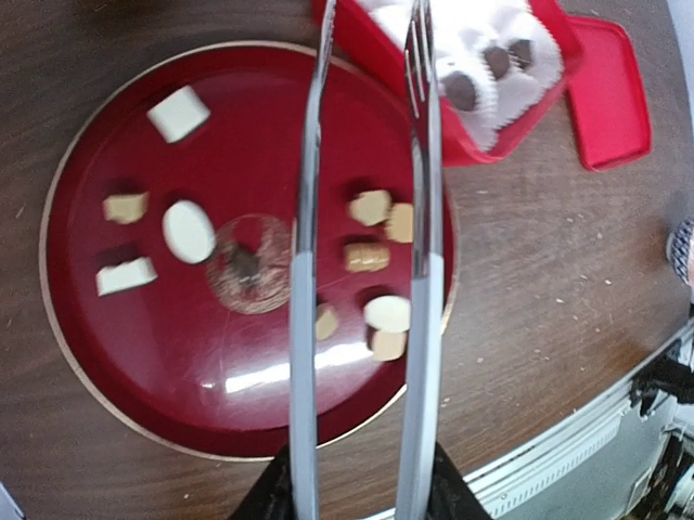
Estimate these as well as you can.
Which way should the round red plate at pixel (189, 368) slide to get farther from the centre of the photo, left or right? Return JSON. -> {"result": "left"}
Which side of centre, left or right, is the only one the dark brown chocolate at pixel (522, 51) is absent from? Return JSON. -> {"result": "left"}
